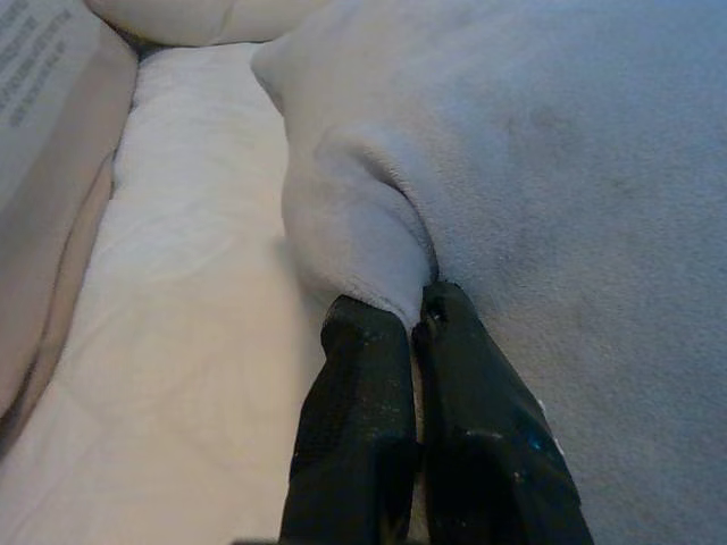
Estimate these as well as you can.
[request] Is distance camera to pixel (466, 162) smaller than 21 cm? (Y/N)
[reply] Y.
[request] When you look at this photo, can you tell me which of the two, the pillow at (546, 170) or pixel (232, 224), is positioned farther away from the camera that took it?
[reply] Pixel (232, 224) is more distant.
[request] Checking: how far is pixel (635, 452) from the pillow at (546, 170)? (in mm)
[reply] About 61 mm, straight-line.
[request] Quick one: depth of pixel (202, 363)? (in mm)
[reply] About 361 mm.
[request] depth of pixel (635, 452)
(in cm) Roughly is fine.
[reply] Maybe 8 cm.
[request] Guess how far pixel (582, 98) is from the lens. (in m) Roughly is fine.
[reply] 0.11 m, roughly.
